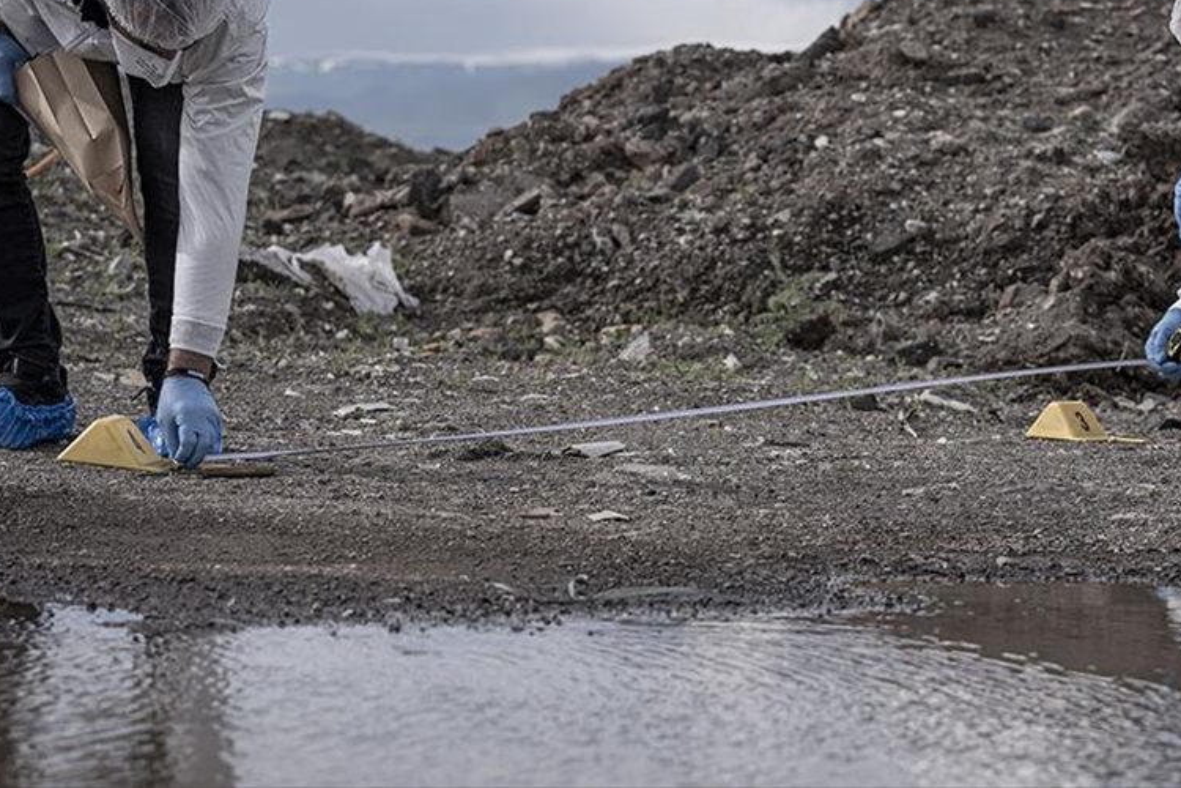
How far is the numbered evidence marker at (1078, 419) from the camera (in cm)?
619.5
